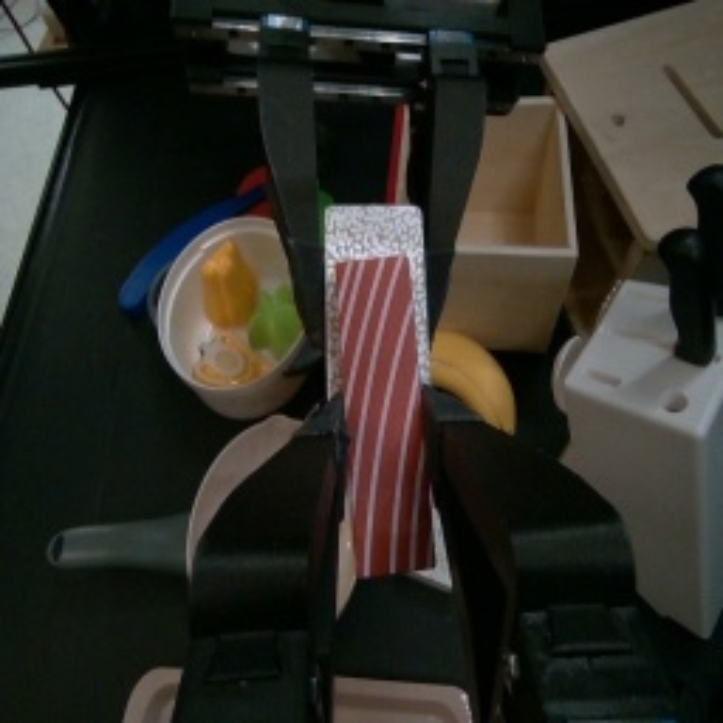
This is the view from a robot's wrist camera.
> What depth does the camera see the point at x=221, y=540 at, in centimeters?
7.8 centimeters.
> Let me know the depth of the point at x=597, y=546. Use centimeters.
7.2 centimeters.
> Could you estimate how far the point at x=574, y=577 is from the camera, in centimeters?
7.1 centimeters.
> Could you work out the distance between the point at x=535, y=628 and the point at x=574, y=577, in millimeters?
9 millimeters.
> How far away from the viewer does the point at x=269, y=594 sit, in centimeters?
7.1 centimeters.
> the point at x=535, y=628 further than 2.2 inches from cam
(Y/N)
Y.
